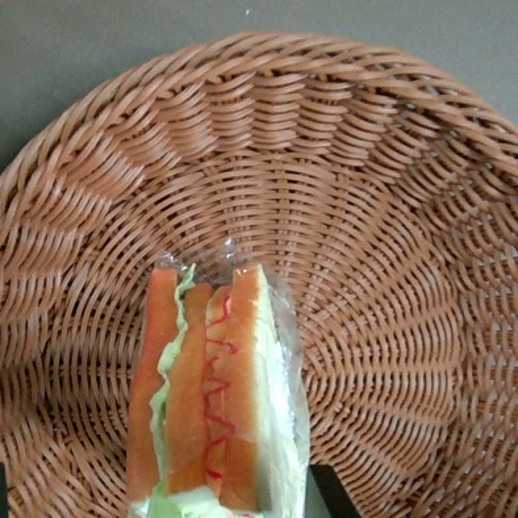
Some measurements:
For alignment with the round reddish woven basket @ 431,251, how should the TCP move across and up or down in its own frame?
right 131 mm, up 66 mm
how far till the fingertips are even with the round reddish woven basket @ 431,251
106 mm
